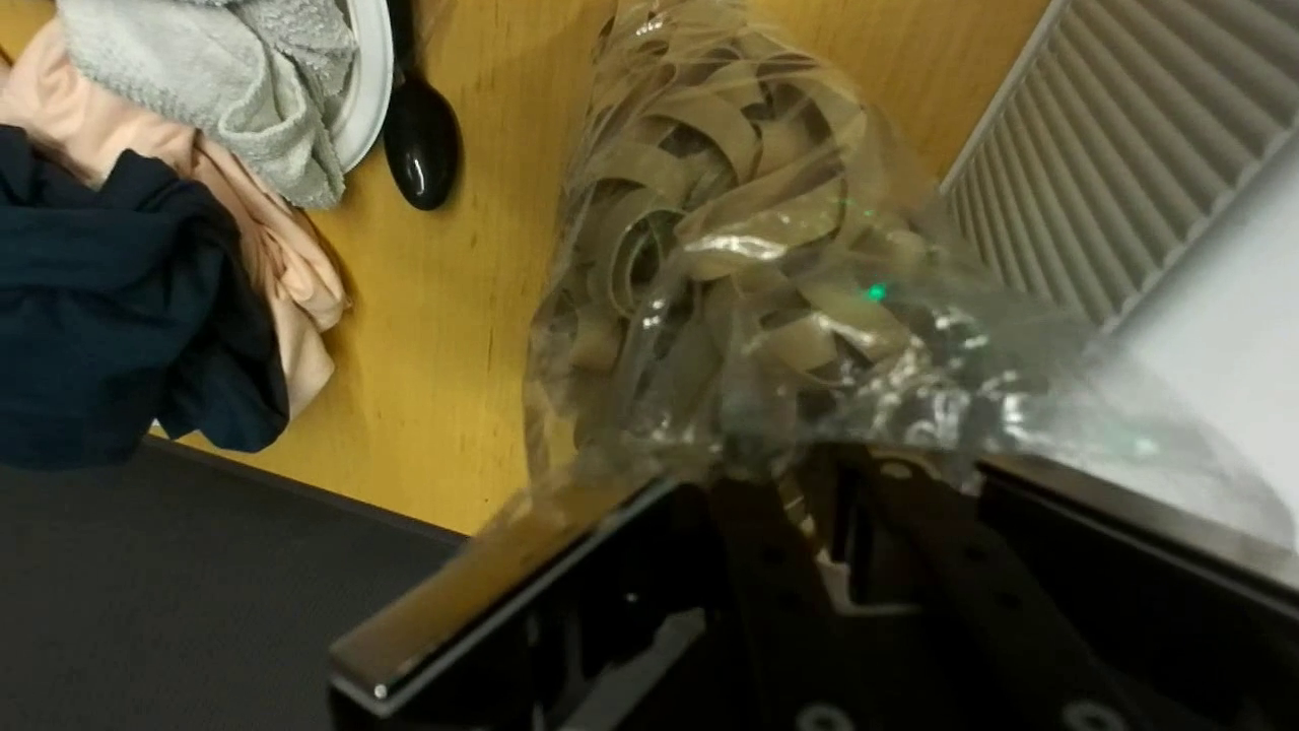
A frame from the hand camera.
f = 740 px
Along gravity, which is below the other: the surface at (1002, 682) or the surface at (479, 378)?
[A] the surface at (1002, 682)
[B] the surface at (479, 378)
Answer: B
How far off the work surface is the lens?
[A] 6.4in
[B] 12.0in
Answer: B
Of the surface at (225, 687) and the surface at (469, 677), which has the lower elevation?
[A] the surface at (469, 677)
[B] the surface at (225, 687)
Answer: B
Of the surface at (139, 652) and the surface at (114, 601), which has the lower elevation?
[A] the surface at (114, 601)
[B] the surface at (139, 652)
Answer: A
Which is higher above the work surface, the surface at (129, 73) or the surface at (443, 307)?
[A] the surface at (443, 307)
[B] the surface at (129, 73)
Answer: B
